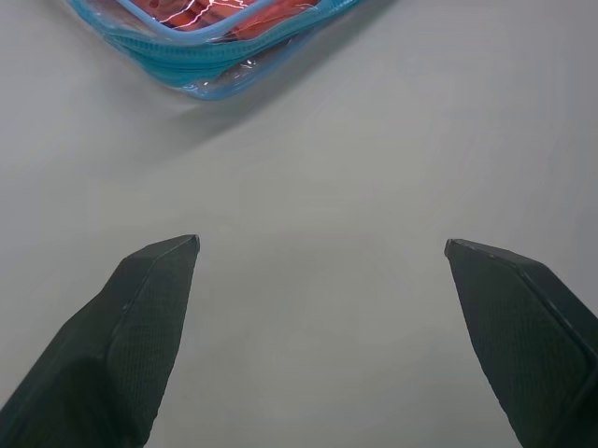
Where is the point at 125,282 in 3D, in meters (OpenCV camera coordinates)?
(-0.032, 0.011, 0.067)

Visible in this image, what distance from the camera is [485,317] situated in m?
0.081

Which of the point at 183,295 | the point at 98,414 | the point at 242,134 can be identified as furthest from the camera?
the point at 242,134

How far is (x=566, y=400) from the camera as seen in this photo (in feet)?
0.194

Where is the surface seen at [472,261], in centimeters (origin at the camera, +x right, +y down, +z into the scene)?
(4.1, 0.9, 8.8)

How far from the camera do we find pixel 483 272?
82mm

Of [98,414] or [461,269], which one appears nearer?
[98,414]

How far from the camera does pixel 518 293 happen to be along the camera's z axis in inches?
2.76

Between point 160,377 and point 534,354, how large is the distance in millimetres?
71

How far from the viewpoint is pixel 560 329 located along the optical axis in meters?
0.061

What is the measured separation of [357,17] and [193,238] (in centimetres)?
17.1

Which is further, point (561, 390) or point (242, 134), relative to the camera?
point (242, 134)

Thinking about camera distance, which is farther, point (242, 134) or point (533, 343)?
point (242, 134)

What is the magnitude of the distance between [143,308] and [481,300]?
7.2cm

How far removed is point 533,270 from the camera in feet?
0.235

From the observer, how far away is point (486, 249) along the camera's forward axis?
0.279 ft

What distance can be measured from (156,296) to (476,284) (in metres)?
0.070

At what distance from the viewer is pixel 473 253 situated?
8.7 cm

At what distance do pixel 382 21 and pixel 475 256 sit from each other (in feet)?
0.545

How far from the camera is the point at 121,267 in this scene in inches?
2.85

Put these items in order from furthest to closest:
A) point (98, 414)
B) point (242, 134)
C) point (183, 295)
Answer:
point (242, 134) > point (183, 295) > point (98, 414)

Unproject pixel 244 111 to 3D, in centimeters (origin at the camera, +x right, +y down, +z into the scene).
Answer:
(-2.7, -5.6, 18.2)
